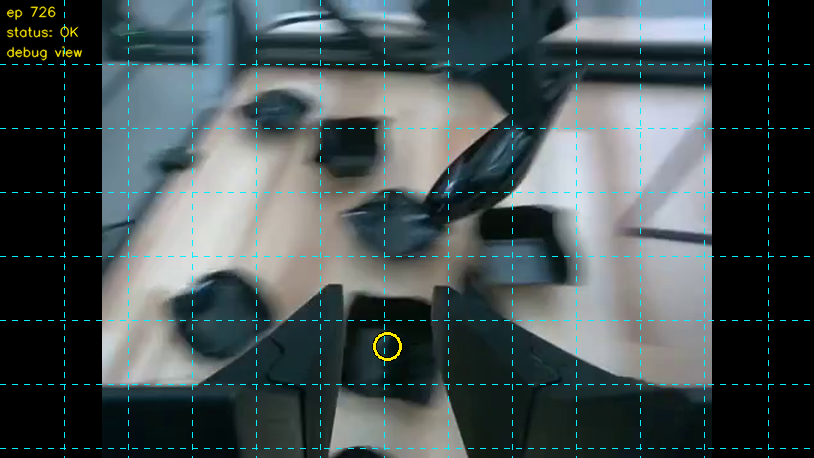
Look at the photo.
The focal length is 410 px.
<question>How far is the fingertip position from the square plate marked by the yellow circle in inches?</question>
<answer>approximately 10 inches</answer>
